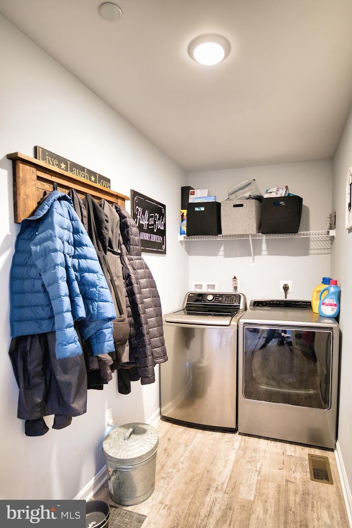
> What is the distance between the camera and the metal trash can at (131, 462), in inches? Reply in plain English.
The distance from the camera to the metal trash can at (131, 462) is 76 inches.
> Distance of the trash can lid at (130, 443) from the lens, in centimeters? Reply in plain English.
The trash can lid at (130, 443) appears at a camera distance of 201 centimeters.
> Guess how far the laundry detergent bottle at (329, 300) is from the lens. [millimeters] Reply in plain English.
The laundry detergent bottle at (329, 300) has a depth from the camera of 2627 millimeters.
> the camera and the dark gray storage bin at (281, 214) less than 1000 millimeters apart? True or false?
false
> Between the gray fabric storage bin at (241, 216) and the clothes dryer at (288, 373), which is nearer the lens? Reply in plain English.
The nearer to the camera, of the clothes dryer at (288, 373) and the gray fabric storage bin at (241, 216), is the clothes dryer.
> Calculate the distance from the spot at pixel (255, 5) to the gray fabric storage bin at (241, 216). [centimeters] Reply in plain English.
A string stretched from the spot at pixel (255, 5) to the gray fabric storage bin at (241, 216) would measure 169 centimeters.
